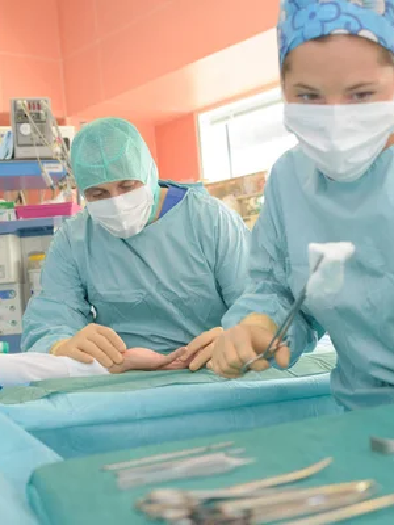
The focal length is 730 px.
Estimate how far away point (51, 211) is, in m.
3.201
